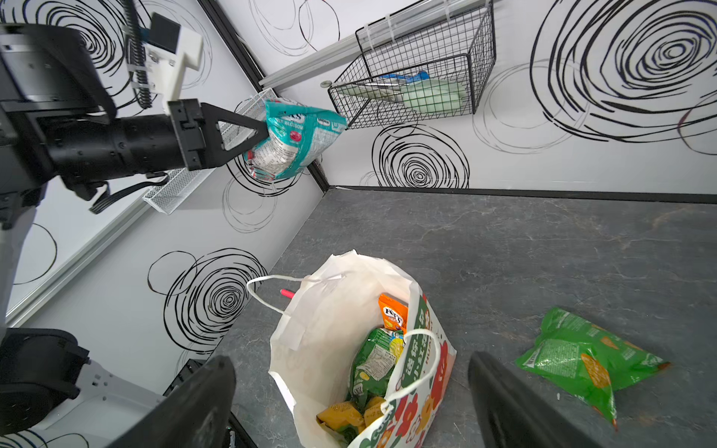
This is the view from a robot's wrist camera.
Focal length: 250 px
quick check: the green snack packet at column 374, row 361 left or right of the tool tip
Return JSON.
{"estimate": "right"}
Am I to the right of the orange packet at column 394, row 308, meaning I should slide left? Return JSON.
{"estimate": false}
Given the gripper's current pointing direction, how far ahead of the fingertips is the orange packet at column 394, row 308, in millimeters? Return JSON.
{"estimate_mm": 263}
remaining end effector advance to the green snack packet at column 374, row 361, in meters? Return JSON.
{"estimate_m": 0.222}
